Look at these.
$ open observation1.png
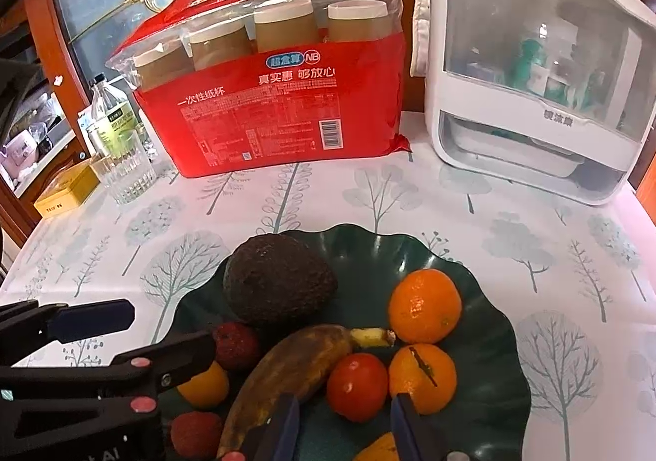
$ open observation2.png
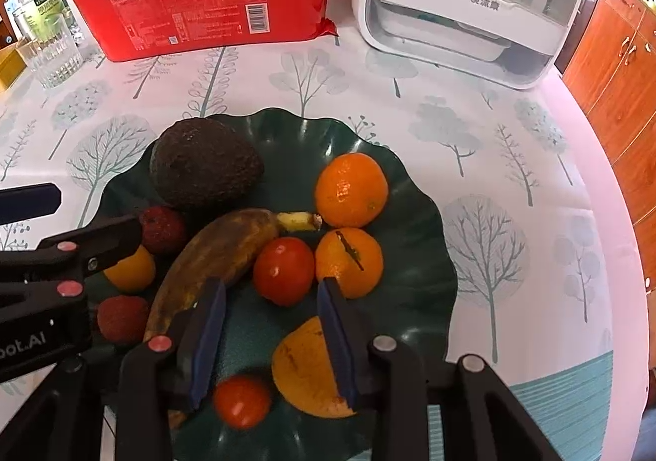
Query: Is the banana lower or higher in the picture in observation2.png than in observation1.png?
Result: higher
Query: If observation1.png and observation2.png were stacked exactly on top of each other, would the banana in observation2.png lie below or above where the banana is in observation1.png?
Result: above
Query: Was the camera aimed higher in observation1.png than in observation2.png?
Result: yes
